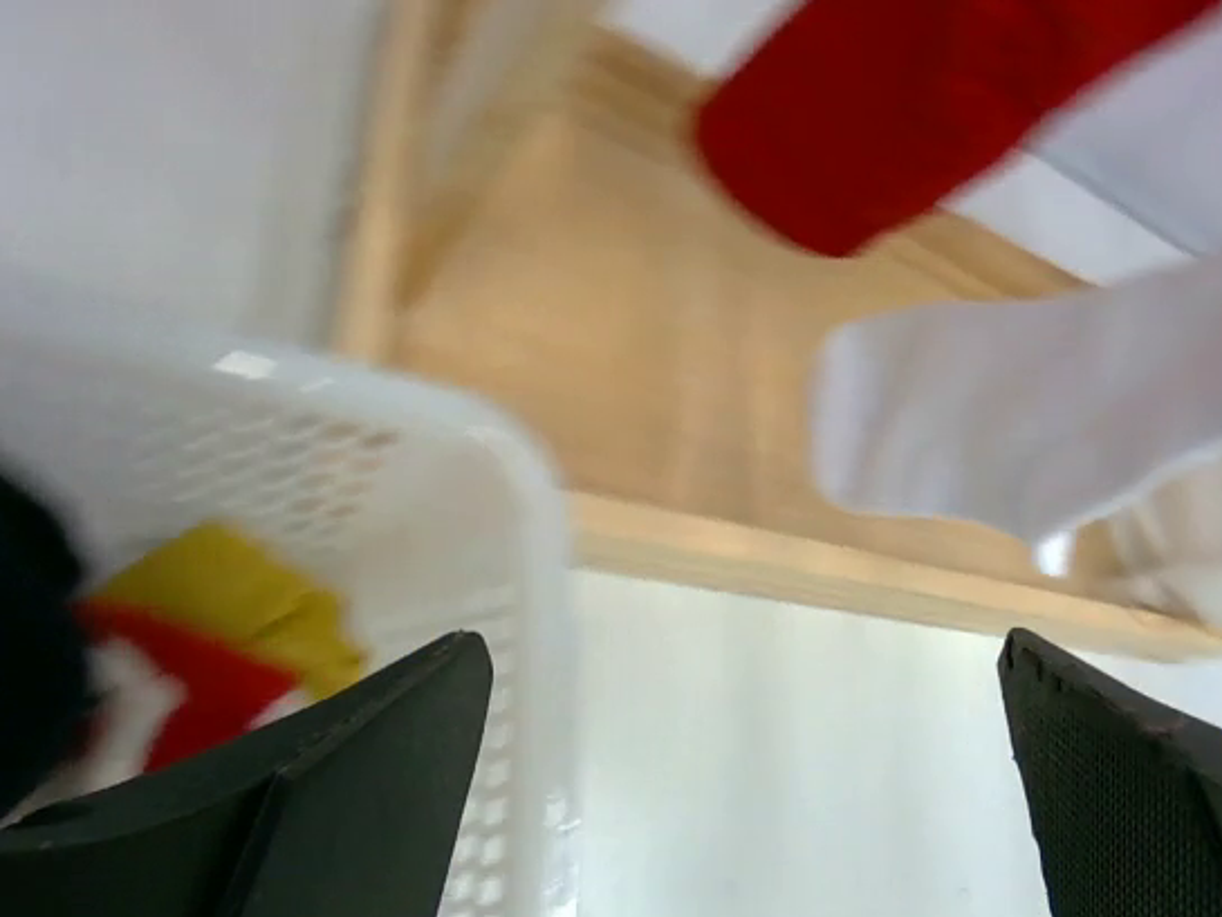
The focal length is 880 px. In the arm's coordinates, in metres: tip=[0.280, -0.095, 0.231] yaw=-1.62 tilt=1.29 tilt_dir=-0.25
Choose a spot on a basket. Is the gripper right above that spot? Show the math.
Basket: pixel (151, 427)
Spot straight below the gripper: (398, 761)
Gap right in the image ≈ -0.094 m
Gap up in the image ≈ 0.072 m
Image right, in the arm's axes = (cos(yaw), sin(yaw)) = (cos(-1.62), sin(-1.62)) = (-0.049, -0.999)
Image up, in the arm's axes = (-sin(yaw), cos(yaw)) = (0.999, -0.049)
Move = gap right * image right + gap up * image up = -0.094 * (-0.049, -0.999) + 0.072 * (0.999, -0.049) = (0.077, 0.090) m
New position = tip + move = (0.280, -0.095) + (0.077, 0.090) = (0.357, -0.005) m
Length of the move = sqrt(0.077^2 + 0.090^2) = 0.118 m
Lined up (within 0.02 m)? 0.118 >= 0.02, so no
